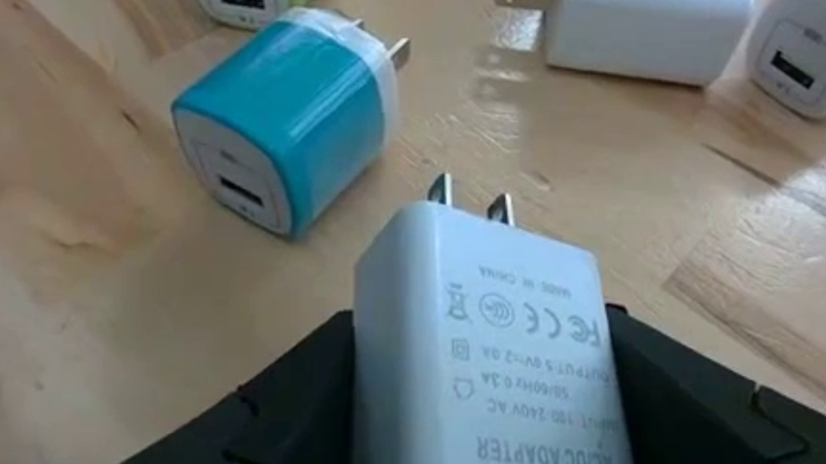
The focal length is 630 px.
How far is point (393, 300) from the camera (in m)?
0.089
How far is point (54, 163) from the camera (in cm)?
13.5
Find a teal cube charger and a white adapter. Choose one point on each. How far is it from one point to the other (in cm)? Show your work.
Teal cube charger: at (283, 119), depth ≈ 10.8 cm
White adapter: at (483, 386), depth ≈ 8.2 cm
Difference across the image ≈ 5.2 cm
Depth difference = 10.8 − 8.2 = 2.6 cm
Distance = √(difference across the image² + depth difference²) = √(5.2² + 2.6²) = 5.8 cm
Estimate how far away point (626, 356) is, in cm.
8.8
